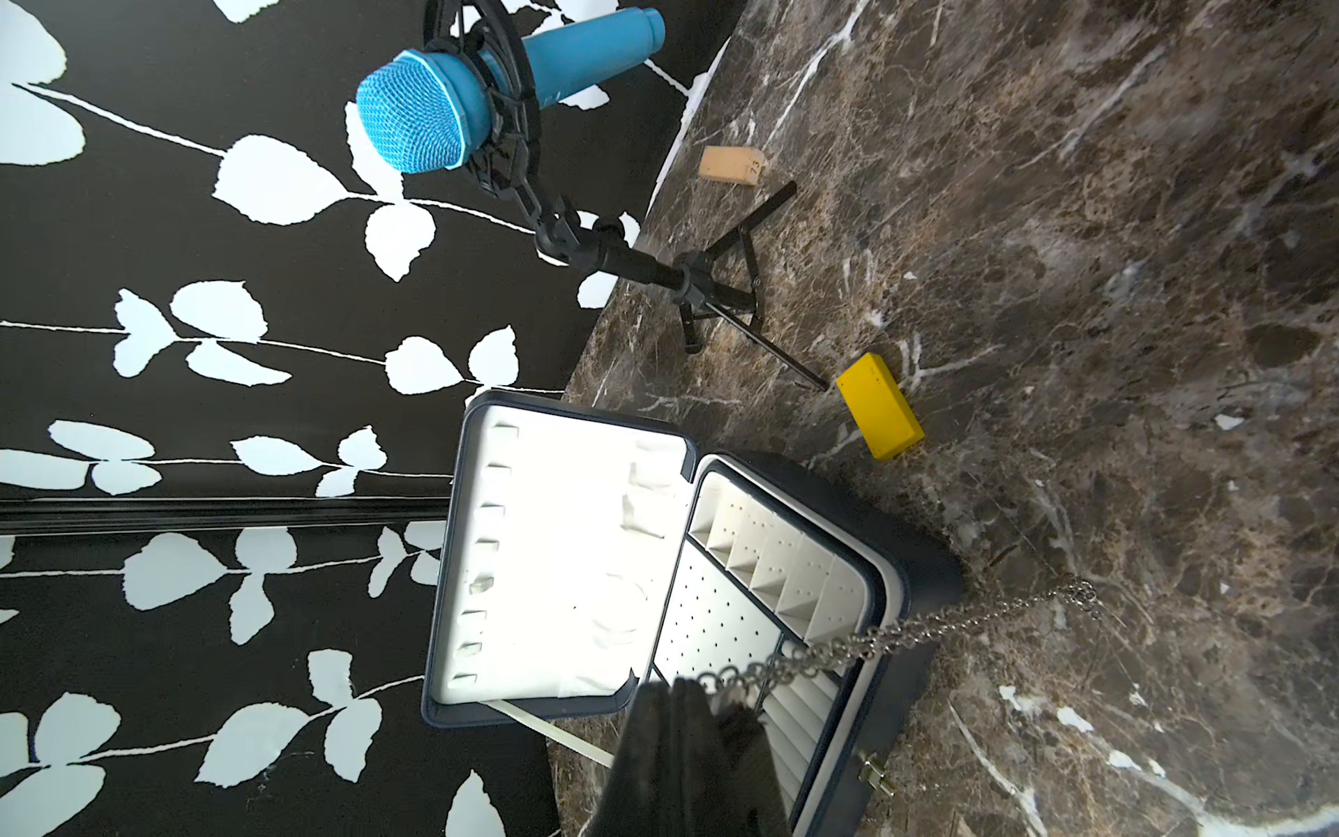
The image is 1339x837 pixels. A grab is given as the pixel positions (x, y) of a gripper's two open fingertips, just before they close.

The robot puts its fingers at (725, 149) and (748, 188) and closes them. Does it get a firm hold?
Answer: No

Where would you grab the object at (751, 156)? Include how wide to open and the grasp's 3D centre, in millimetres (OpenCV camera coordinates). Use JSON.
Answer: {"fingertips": [[724, 195], [741, 139]], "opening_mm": 46, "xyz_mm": [65, -229, 438]}

